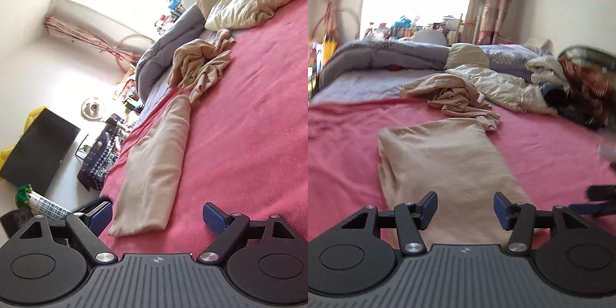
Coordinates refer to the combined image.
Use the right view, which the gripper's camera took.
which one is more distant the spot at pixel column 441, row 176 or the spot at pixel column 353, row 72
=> spot at pixel column 353, row 72
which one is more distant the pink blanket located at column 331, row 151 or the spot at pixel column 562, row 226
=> pink blanket located at column 331, row 151
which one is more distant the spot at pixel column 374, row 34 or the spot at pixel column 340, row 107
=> spot at pixel column 374, row 34
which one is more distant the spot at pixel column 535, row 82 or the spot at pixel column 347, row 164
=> spot at pixel column 535, row 82
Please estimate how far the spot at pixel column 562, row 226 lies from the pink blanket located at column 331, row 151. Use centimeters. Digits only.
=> 35.8
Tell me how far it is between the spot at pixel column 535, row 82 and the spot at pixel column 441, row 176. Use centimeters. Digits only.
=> 94.9
